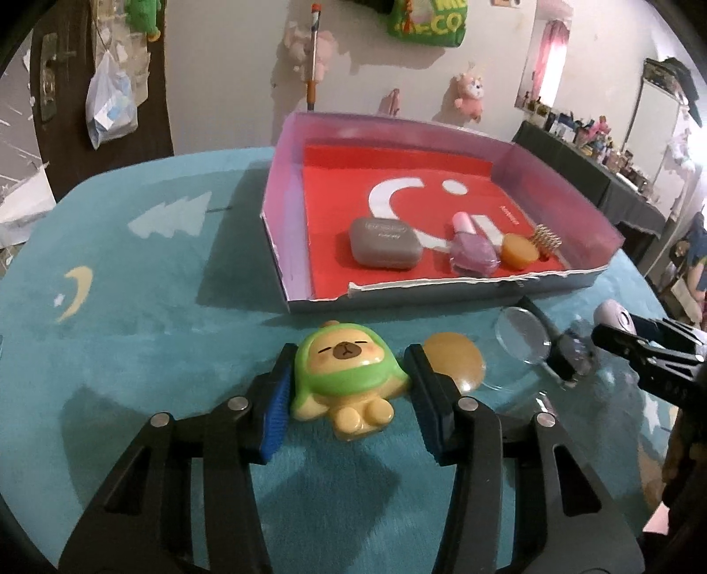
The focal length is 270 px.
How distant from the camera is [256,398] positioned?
0.254ft

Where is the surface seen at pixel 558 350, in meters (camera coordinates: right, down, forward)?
(0.135, 0.045, 0.136)

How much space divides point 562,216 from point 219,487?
14.70 inches

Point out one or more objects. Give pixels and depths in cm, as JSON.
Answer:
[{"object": "dark bottle", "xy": [570, 358], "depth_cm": 13.0}]

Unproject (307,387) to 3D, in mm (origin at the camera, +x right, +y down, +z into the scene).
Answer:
(-16, 37, 91)

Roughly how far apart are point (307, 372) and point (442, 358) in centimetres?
7.3

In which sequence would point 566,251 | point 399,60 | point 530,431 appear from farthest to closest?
point 399,60, point 566,251, point 530,431

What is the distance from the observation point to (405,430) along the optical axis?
119 millimetres

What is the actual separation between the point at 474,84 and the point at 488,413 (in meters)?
1.378

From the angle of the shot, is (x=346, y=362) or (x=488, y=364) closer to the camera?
(x=346, y=362)

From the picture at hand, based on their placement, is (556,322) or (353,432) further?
(556,322)

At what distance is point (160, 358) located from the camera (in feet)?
0.414

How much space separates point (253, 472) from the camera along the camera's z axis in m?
0.096

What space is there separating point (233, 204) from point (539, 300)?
0.288 meters

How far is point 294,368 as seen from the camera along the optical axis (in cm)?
10.1

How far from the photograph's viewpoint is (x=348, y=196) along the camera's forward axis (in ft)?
0.843

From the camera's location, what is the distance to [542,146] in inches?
40.14

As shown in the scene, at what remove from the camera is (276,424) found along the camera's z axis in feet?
0.247
